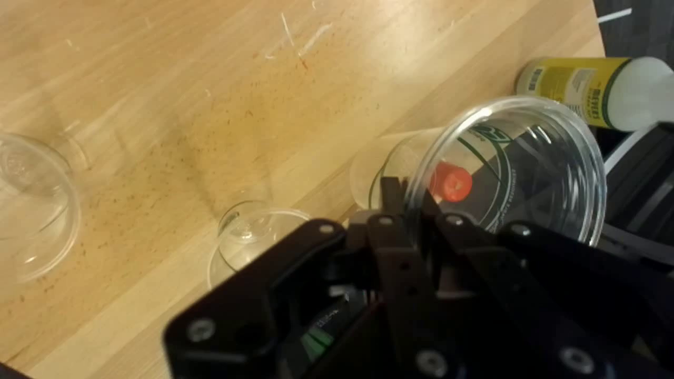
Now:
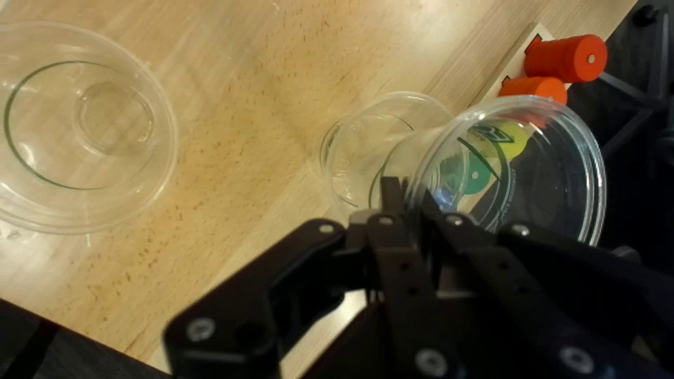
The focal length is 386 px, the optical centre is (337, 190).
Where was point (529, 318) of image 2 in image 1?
on the gripper
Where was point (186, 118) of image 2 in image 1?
[105, 172]
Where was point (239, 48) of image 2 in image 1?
[167, 121]
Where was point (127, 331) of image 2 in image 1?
[13, 345]
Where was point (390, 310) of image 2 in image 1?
on the gripper
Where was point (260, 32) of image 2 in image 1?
[189, 110]
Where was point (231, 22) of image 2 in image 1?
[164, 98]
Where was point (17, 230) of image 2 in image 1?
out of view
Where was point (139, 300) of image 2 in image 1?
[30, 319]
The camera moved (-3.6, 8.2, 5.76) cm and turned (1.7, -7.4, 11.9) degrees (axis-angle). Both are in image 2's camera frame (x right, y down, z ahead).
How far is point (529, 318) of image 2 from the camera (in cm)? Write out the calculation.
Same point in image 1: it moves with the camera, so can't triangulate
Estimated depth ≈ 7.7 cm
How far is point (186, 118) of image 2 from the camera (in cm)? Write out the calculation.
Same point in image 1: (105, 172)
Lens distortion: small
With the camera's turn undone = (105, 172) rotated by (-1.7, 7.4, -11.9) degrees = (170, 224)
Parallax in y = 224 − 118 = 106 px
Pixels from centre = 224 − 190 = 34 px
Depth = (focal length × move down − pixels from centre × move ahead) / parallax = (386 × 8.2 − 34 × 5.76) / 106 = (3165.2 − 195.84) / 106 = 2969.36 / 106 = 28.0 cm
